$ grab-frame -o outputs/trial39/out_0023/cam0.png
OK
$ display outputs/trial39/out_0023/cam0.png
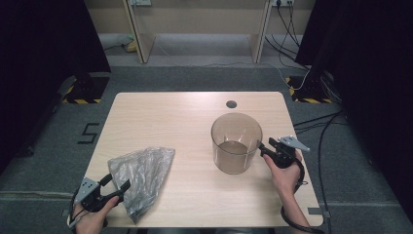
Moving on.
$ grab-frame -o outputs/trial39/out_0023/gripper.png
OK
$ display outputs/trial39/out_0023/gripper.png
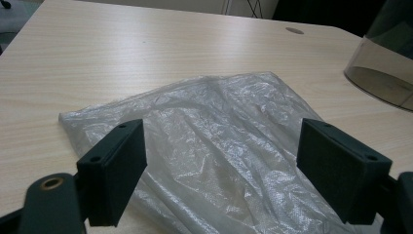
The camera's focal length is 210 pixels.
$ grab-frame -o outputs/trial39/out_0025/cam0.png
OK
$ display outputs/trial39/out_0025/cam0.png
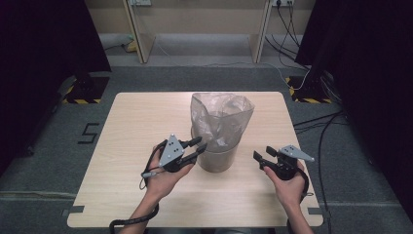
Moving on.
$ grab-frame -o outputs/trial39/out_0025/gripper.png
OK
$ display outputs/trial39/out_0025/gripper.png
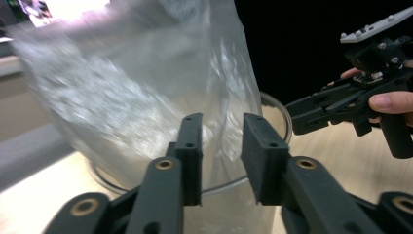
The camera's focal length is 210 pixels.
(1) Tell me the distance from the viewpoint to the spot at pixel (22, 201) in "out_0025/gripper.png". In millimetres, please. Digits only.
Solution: 346
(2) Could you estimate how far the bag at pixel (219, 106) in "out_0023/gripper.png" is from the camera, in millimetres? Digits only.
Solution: 220
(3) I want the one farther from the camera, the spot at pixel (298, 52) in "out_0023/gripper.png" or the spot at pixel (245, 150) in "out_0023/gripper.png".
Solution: spot at pixel (298, 52) in "out_0023/gripper.png"
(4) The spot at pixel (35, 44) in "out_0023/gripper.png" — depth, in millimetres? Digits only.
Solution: 257
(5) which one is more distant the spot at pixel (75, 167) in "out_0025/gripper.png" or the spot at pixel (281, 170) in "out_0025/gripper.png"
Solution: spot at pixel (75, 167) in "out_0025/gripper.png"
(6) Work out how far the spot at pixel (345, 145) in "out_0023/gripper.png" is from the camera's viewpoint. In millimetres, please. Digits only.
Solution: 73
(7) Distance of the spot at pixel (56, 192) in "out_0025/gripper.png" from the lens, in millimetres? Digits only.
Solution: 354
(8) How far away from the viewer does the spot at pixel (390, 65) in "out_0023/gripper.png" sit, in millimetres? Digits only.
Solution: 286
